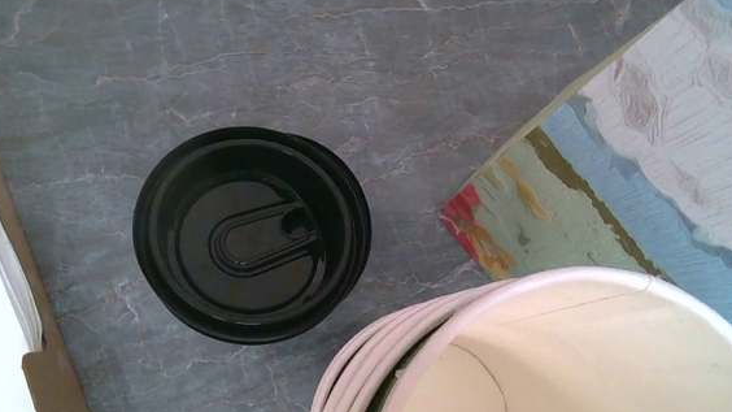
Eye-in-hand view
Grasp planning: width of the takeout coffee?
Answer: 0.091 metres
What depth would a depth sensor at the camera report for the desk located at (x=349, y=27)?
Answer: 0.306 metres
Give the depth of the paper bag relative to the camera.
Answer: 0.152 metres
